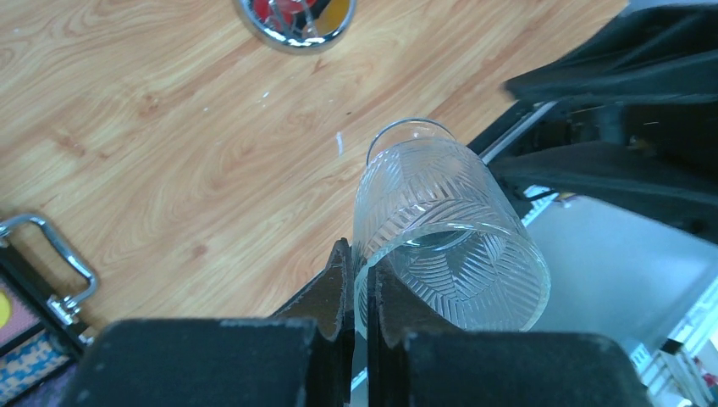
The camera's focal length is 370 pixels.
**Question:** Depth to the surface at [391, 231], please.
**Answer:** 111 millimeters

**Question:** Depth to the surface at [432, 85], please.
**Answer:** 502 millimeters

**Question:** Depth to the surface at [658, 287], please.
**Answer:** 664 millimeters

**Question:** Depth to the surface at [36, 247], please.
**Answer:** 372 millimeters

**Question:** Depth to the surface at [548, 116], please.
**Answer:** 548 millimeters

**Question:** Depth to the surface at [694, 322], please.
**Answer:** 692 millimeters

